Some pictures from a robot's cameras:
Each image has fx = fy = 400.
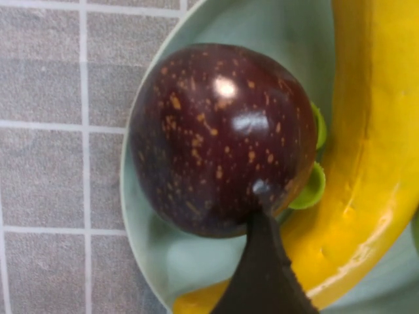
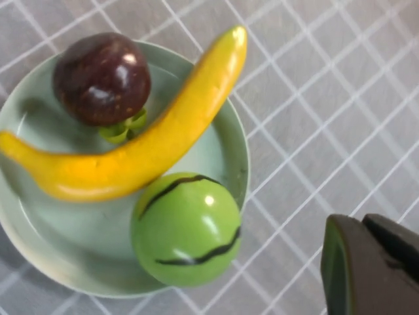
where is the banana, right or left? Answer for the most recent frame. left
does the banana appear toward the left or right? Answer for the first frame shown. right
